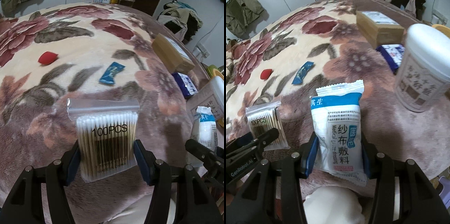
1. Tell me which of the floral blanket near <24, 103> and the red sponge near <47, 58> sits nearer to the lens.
The floral blanket
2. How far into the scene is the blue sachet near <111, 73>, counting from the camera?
23.3 centimeters
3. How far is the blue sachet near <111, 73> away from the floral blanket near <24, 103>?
21.2 centimeters
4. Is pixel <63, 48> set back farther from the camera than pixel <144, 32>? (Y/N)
N
